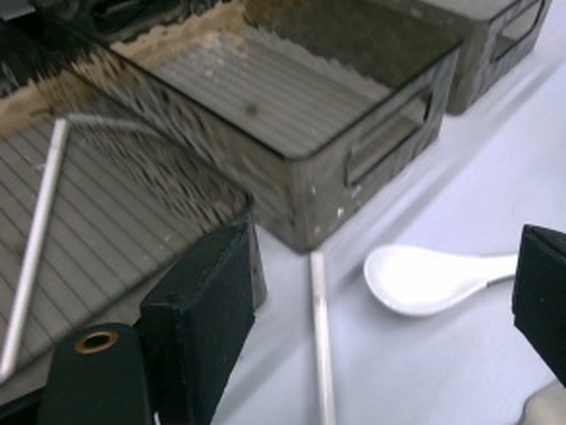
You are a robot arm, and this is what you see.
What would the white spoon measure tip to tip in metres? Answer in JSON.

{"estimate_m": 0.068}

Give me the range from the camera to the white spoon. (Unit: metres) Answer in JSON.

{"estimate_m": 0.234}

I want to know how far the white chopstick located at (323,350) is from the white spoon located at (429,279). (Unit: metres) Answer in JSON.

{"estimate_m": 0.070}

